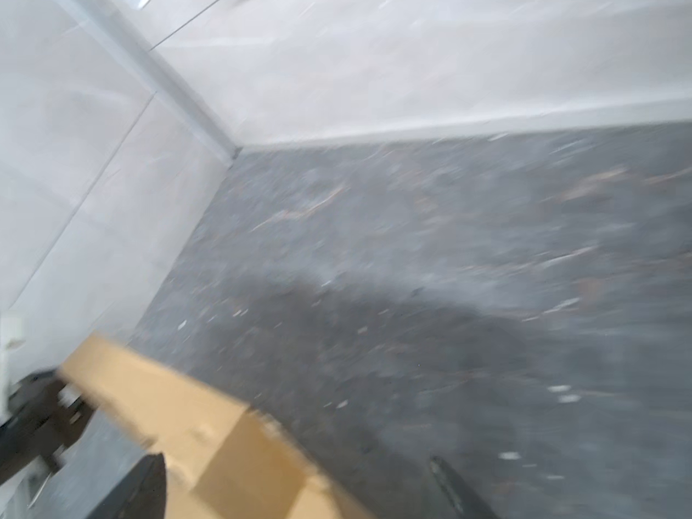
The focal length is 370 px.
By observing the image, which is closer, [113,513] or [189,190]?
[113,513]

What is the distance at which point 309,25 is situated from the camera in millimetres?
434

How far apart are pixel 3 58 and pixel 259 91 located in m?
0.403

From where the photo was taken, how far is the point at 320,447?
33.6cm

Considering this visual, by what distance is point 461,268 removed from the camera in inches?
13.80

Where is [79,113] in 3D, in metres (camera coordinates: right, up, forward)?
(-0.473, 0.242, 0.593)

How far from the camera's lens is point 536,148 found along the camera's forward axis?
0.369 m

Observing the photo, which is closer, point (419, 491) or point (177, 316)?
point (419, 491)

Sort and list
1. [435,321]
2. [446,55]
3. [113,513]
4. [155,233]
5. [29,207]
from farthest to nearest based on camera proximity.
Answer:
1. [155,233]
2. [29,207]
3. [446,55]
4. [435,321]
5. [113,513]

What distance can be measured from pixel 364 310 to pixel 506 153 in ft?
0.652

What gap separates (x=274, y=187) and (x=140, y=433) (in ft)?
1.458

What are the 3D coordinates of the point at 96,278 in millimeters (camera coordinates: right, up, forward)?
(-484, -35, 650)

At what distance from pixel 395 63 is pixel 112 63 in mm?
530

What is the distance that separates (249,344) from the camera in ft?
1.479

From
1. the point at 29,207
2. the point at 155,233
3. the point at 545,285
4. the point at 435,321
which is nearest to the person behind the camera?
the point at 545,285

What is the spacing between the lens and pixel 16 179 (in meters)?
0.540

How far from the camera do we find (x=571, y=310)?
29.0 cm

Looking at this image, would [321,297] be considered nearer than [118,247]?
Yes

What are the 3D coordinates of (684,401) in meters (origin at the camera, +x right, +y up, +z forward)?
(0.187, -0.075, 0.239)

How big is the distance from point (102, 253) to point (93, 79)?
0.296m

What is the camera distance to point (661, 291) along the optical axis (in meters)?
0.271

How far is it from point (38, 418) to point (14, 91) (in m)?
0.521

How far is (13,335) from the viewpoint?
290mm
